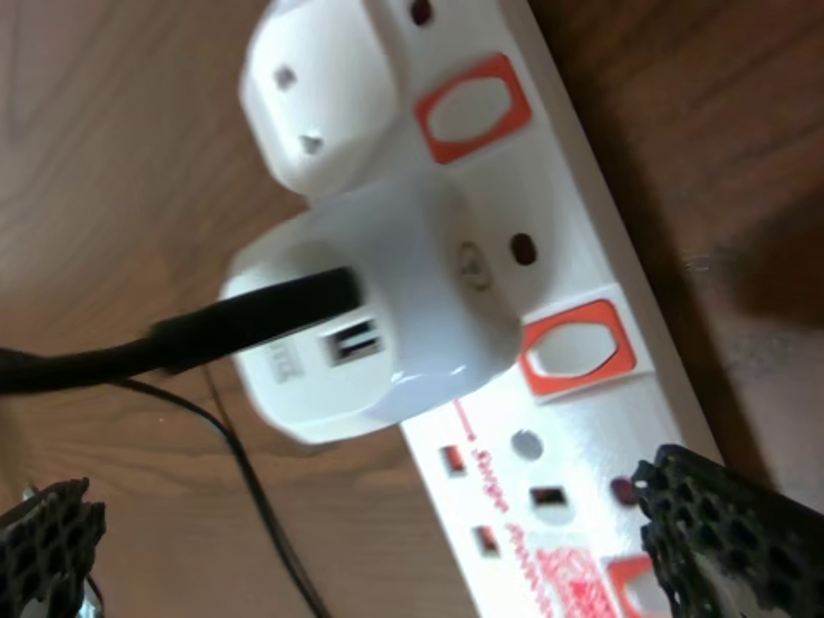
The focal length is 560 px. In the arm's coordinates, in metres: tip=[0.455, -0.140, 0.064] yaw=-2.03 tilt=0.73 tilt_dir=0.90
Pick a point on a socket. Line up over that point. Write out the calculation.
Socket: pixel (610, 448)
Going straight down, the gripper lands at: (484, 412)
Gap right in the picture ≈ 0.027 m
Gap up in the picture ≈ -0.001 m
Picture right, in the arm's axes = (cos(yaw), sin(yaw)) = (cos(-2.03), sin(-2.03)) = (-0.443, -0.896)
Picture up, in the arm's axes = (-sin(yaw), cos(yaw)) = (0.896, -0.443)
Move = gap right × picture right + gap up × picture up = 0.027 × (-0.443, -0.896) + (-0.001) × (0.896, -0.443) = (-0.013, -0.024) m
Target = tip + move = (0.455, -0.140) + (-0.013, -0.024) = (0.442, -0.164) m
Length of the move = √((-0.013)² + (-0.024)²) = 0.027 m
Lined up before moving (within 0.02 m)? 0.027 ≥ 0.02, so no
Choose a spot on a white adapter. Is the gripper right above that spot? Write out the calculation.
White adapter: pixel (352, 327)
Going straight down, the gripper lands at: (484, 412)
Gap right in the picture ≈ -0.012 m
Gap up in the picture ≈ 0.026 m
Picture right, in the arm's axes = (cos(yaw), sin(yaw)) = (cos(-2.03), sin(-2.03)) = (-0.443, -0.896)
Picture up, in the arm's axes = (-sin(yaw), cos(yaw)) = (0.896, -0.443)
Move = gap right × picture right + gap up × picture up = -0.012 × (-0.443, -0.896) + 0.026 × (0.896, -0.443) = (0.029, -0.001) m
Target = tip + move = (0.455, -0.140) + (0.029, -0.001) = (0.484, -0.141) m
Length of the move = √(0.029² + (-0.001)²) = 0.029 m
Lined up (within 0.02 m)? 0.029 ≥ 0.02, so no
